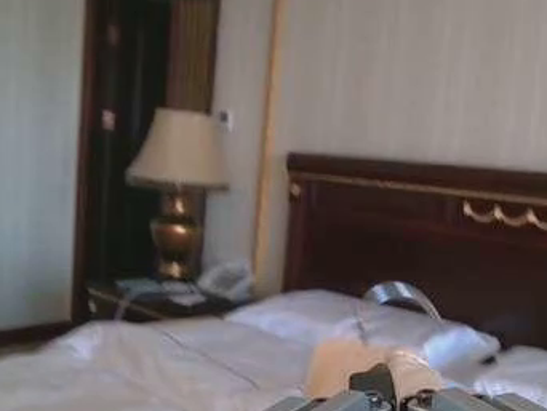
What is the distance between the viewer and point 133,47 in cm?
386.8

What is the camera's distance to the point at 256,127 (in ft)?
9.162

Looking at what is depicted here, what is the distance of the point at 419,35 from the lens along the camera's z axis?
2.218 m

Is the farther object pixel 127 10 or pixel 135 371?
pixel 127 10

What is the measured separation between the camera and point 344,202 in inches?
93.60

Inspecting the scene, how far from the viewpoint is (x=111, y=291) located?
101.38 inches

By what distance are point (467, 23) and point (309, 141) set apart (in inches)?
31.10

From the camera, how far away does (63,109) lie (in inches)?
149.07

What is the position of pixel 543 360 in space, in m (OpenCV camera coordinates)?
(0.733, 0.423, 1.622)

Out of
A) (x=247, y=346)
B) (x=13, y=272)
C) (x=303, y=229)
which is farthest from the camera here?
(x=13, y=272)

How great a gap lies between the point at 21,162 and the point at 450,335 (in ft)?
8.814

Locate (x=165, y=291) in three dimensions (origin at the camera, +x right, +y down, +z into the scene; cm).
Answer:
(-42.2, 34.6, 257.2)

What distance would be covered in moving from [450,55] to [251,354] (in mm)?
1223

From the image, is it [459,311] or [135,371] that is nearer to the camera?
[135,371]

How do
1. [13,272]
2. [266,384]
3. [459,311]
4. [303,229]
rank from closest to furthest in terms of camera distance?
1. [266,384]
2. [459,311]
3. [303,229]
4. [13,272]

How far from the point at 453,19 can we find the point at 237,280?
130.3 centimetres

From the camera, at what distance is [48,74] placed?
12.179ft

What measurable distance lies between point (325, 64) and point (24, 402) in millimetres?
1664

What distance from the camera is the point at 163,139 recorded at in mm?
2685

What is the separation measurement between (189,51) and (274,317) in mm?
1552

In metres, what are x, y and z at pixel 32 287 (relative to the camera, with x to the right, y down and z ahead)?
(-1.353, 0.469, 3.754)

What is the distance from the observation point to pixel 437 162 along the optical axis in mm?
2159
